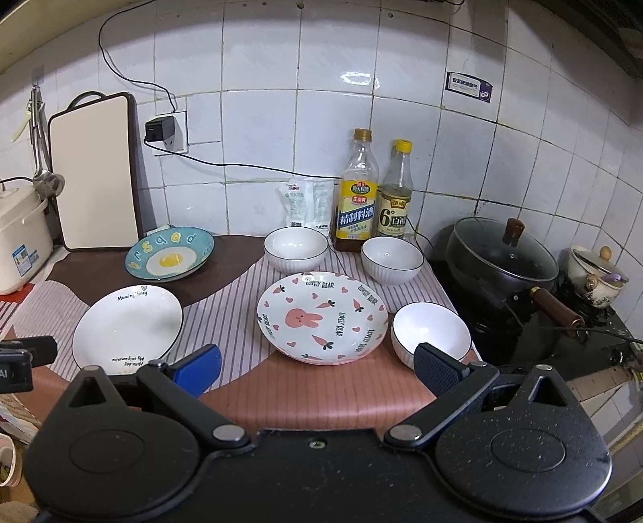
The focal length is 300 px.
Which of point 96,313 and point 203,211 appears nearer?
point 96,313

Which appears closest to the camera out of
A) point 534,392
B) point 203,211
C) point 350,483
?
point 350,483

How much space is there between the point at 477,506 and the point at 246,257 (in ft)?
1.996

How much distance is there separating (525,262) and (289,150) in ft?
1.697

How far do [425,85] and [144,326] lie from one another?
2.268 feet

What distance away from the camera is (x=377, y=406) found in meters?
0.352

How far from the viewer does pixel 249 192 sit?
2.061ft

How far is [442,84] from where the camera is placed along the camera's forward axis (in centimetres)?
48.1

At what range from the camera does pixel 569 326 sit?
298mm

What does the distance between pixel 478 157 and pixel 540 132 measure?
0.209 metres

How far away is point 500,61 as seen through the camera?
16.87 inches

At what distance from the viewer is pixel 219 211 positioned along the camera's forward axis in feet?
2.135

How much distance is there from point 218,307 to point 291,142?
0.356 m

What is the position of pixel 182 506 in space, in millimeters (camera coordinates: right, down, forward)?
(-22, 38, 36)

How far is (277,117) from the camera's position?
20.85 inches

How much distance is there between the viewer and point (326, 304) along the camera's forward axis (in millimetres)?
496

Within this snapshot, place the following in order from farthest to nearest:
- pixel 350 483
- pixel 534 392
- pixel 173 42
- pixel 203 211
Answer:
1. pixel 203 211
2. pixel 173 42
3. pixel 534 392
4. pixel 350 483

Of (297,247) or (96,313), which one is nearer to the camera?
(96,313)

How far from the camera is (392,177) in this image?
575 millimetres

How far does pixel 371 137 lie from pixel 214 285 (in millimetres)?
409

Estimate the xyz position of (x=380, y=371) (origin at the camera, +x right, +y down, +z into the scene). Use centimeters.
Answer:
(9.0, 12.6, 40.1)

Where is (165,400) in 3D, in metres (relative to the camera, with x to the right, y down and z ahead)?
(-0.040, 0.032, 0.068)

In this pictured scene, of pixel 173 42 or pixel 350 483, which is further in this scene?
pixel 173 42
